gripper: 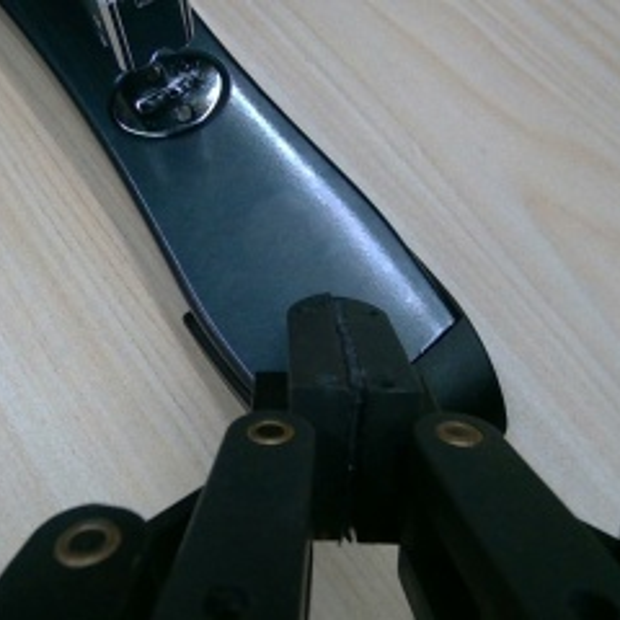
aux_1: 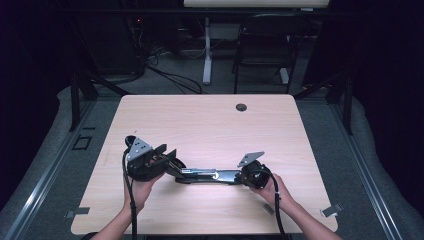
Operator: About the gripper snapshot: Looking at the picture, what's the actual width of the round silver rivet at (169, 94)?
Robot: About 1.1 inches
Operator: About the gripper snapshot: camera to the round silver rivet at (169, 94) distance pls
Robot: About 5.2 inches
